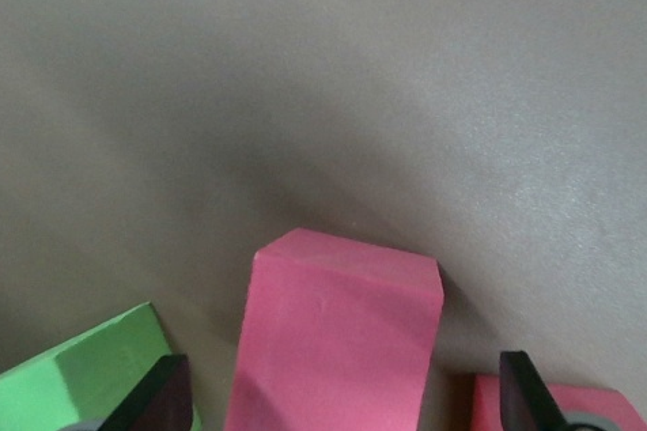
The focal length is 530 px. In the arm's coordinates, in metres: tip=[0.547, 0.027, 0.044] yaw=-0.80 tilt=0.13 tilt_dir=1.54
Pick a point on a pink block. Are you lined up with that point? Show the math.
Pink block: at (343, 312)
Where the gripper would land: (346, 359)
Offset right in the picture: about 0.001 m
Offset up in the picture: about 0.018 m
Picture right, in the arm's axes = (cos(yaw), sin(yaw)) = (cos(-0.80), sin(-0.80)) = (0.697, -0.717)
Picture up, in the arm's axes = (-sin(yaw), cos(yaw)) = (0.717, 0.697)
Move = offset right * picture right + offset up * picture up = 0.001 * (0.697, -0.717) + 0.018 * (0.717, 0.697) = (0.014, 0.012) m
Target = tip + move = (0.547, 0.027) + (0.014, 0.012) = (0.561, 0.039) m
Distance to move = sqrt(0.014^2 + 0.012^2) = 0.018 m
Lined up (within 0.02 m)? 0.018 < 0.02, so yes
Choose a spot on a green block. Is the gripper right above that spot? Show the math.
Green block: at (76, 382)
Where the gripper would land: (346, 359)
Offset right in the picture: about -0.089 m
Offset up in the picture: about -0.010 m
Picture right, in the arm's axes = (cos(yaw), sin(yaw)) = (cos(-0.80), sin(-0.80)) = (0.697, -0.717)
Picture up, in the arm's axes = (-sin(yaw), cos(yaw)) = (0.717, 0.697)
Move = offset right * picture right + offset up * picture up = -0.089 * (0.697, -0.717) + (-0.010) * (0.717, 0.697) = (-0.069, 0.057) m
Target = tip + move = (0.547, 0.027) + (-0.069, 0.057) = (0.478, 0.084) m
Distance to move = sqrt((-0.069)^2 + 0.057^2) = 0.089 m
Lined up (within 0.02 m)? 0.089 >= 0.02, so no
